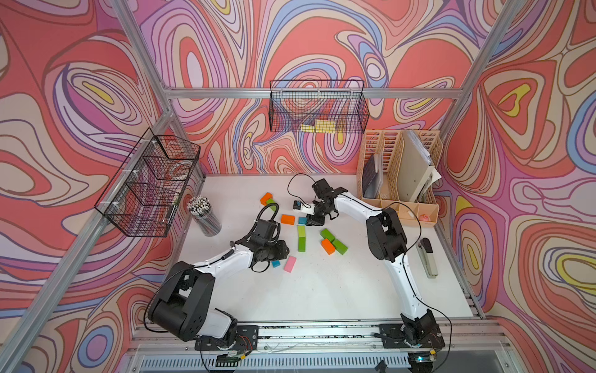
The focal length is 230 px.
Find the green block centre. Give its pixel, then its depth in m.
(301, 241), 0.973 m
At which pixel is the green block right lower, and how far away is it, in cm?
(341, 248), 95.4 cm
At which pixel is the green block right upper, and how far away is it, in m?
(325, 233), 0.988 m
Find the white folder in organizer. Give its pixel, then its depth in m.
(416, 172), 0.883 m
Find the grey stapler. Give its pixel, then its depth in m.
(424, 247), 0.913 m
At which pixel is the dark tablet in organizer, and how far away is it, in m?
(372, 183), 1.055 m
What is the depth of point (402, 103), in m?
0.980
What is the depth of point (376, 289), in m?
0.861
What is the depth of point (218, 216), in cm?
109.9
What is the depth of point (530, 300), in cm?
66.3
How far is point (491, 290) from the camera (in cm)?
79.6
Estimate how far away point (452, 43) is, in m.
0.810
